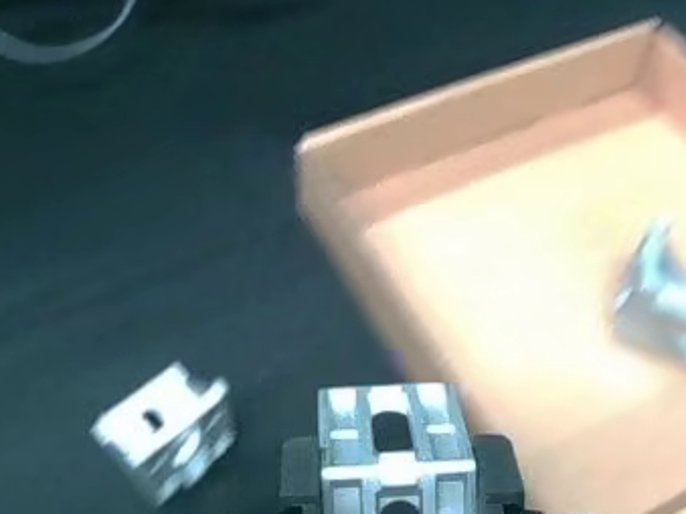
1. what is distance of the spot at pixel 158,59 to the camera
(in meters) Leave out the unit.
0.421
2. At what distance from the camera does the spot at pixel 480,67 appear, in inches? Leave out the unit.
17.0
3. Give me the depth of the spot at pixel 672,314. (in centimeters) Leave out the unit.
32.3
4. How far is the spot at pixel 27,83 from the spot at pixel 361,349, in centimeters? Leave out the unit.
22.7
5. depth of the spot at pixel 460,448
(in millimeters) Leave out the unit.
157
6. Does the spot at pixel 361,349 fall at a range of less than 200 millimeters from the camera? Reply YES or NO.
NO.
